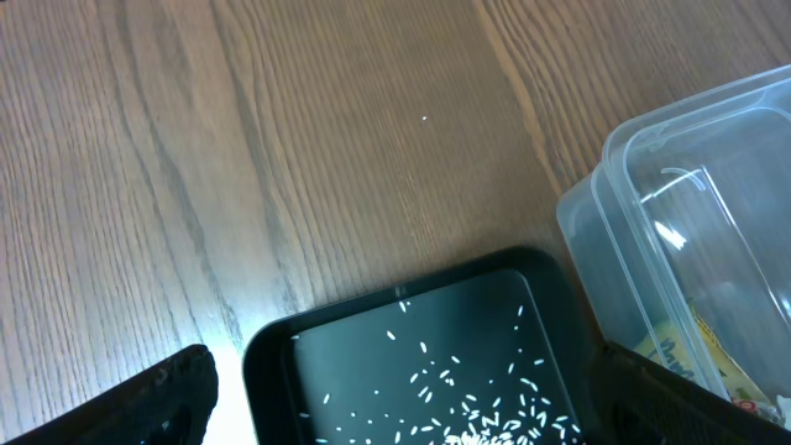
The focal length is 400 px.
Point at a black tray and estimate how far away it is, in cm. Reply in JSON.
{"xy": [325, 352], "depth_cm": 25.7}
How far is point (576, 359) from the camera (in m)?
0.25
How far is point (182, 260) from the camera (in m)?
0.27
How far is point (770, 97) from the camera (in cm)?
20.9
